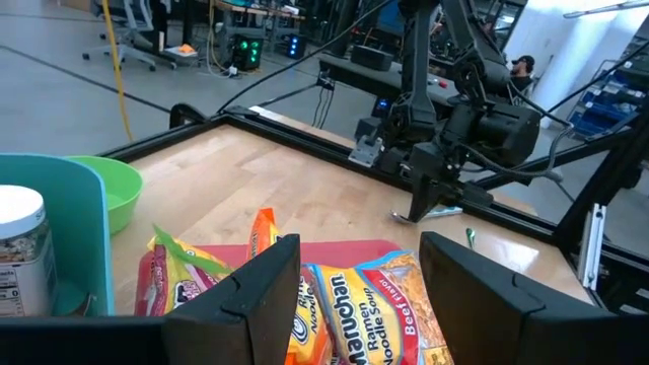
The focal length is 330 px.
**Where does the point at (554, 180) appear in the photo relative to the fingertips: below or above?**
Above.

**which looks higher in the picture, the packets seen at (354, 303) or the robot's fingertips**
The robot's fingertips.

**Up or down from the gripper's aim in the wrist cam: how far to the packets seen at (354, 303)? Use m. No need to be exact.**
Down 0.13 metres.

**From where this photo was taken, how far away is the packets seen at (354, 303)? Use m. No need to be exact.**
0.27 metres.

